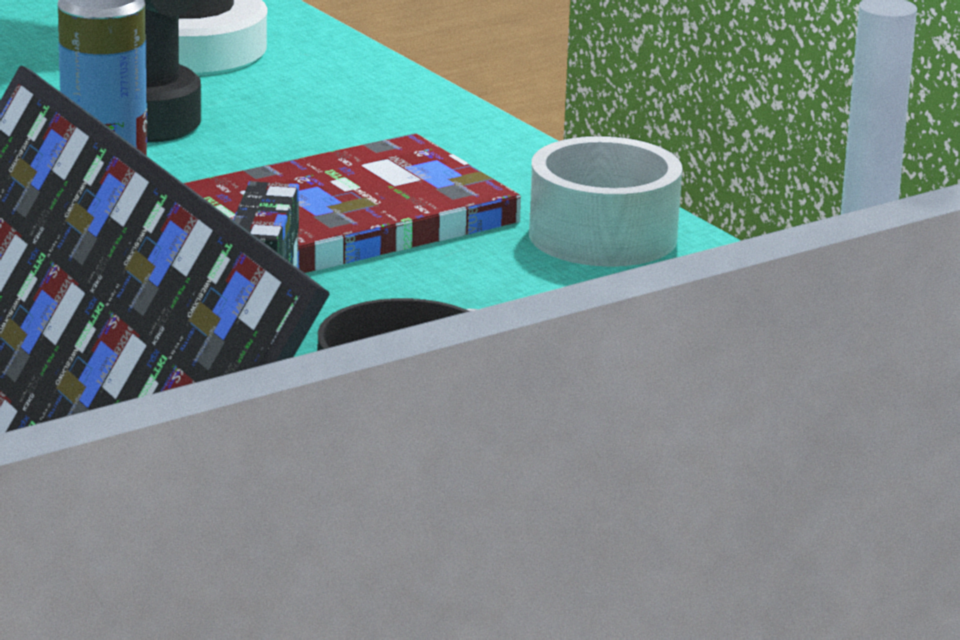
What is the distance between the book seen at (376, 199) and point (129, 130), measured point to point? 0.16 m
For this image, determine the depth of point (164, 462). 1.04 m
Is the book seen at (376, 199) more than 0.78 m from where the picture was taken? yes
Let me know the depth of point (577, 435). 1.14 m
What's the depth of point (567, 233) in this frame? 1.89 m
